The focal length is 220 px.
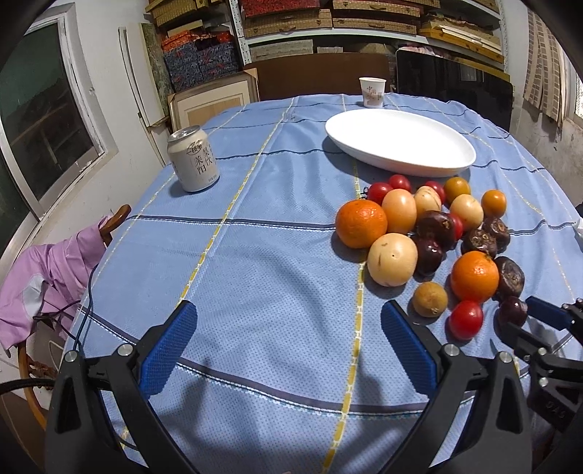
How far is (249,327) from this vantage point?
164 millimetres

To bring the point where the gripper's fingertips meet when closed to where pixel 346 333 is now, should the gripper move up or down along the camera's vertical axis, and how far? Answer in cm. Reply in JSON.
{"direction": "down", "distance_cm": 3.3}

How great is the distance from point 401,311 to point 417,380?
37 mm

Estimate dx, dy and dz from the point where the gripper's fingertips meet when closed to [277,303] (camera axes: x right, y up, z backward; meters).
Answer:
(-0.009, -0.016, -0.045)

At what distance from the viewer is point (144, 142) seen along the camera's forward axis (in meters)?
1.14

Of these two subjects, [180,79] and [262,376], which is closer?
[262,376]

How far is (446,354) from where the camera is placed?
0.198 ft

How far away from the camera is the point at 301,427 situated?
4.19 inches

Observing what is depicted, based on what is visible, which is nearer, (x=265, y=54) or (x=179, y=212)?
(x=179, y=212)

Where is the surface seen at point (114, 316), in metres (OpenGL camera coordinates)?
(-0.187, -0.082, -0.178)

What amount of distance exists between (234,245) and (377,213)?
143 millimetres

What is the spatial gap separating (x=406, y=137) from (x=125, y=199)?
139.2 cm

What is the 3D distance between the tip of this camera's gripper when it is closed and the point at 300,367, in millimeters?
54

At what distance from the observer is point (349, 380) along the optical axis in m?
0.12

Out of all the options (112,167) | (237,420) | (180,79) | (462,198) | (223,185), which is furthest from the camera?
(180,79)

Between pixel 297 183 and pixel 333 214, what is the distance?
78 mm

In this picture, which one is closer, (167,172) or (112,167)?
(167,172)

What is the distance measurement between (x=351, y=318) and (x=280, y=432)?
99mm

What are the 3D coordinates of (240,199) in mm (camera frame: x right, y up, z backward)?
(-62, 53, -283)

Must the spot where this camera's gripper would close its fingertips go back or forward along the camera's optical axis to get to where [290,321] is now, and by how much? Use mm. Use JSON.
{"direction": "forward", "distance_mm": 33}

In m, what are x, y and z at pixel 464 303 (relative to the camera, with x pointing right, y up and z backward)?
(0.130, -0.046, -0.123)

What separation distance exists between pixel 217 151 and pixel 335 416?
0.44 meters

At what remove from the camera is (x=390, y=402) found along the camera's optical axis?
10.7cm

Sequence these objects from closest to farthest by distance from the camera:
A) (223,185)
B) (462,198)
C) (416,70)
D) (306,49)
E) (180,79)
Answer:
(462,198), (223,185), (306,49), (180,79), (416,70)

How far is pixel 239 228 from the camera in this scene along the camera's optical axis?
244mm

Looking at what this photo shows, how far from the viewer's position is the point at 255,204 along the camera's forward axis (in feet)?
0.89

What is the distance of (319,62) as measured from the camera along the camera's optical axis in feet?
3.38
